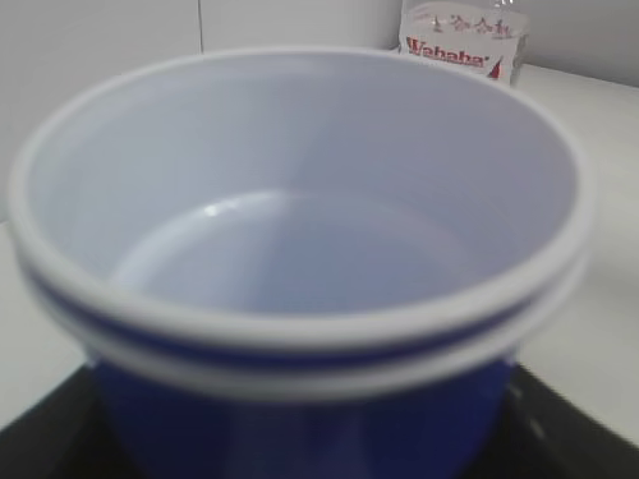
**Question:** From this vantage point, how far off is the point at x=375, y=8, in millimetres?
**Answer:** Roughly 710 millimetres.

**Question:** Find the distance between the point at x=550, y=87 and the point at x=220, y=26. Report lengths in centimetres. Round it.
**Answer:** Roughly 38 centimetres.

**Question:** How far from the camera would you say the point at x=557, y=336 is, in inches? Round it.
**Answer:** Roughly 14 inches.

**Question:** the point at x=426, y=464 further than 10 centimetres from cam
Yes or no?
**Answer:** No.

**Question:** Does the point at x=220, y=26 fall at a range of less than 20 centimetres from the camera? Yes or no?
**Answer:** No.

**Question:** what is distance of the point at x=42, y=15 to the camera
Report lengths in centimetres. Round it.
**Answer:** Roughly 38 centimetres.

